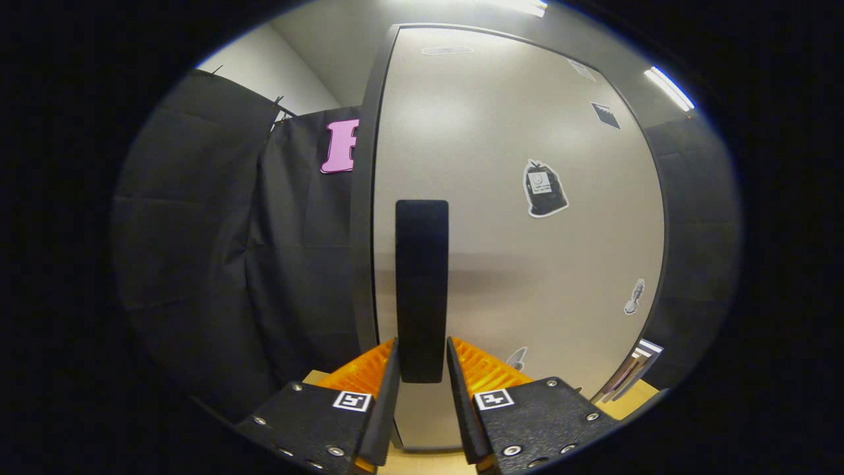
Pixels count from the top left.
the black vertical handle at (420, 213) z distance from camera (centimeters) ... 11
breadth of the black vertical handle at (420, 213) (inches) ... 1
